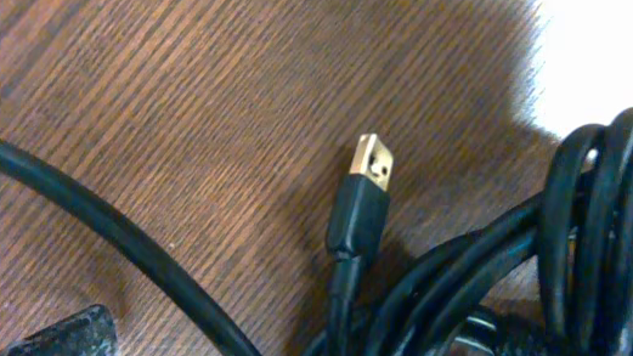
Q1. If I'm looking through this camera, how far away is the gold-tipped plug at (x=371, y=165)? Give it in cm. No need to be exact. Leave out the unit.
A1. 10

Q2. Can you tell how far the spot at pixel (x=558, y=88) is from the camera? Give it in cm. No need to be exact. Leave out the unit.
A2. 12

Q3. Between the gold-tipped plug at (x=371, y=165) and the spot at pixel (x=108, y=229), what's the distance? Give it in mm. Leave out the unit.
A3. 67

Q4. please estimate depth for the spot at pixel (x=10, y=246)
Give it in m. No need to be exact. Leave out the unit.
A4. 0.10

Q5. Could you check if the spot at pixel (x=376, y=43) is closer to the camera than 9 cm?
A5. No

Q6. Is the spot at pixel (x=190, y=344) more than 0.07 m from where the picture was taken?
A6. Yes

